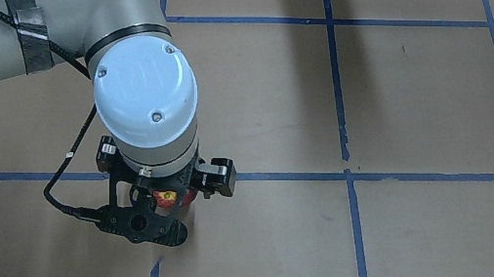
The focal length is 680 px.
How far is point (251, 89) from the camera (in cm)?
92.1
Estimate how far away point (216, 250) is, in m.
0.809
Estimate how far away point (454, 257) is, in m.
0.821
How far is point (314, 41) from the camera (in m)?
0.965
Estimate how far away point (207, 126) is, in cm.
89.3
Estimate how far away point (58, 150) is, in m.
0.863
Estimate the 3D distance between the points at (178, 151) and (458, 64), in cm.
53.4
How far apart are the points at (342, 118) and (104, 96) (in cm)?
48.0
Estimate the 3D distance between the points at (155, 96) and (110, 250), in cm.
36.9
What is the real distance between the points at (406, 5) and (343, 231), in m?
0.364
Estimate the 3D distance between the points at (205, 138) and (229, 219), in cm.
11.3
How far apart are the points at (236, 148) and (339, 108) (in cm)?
15.1
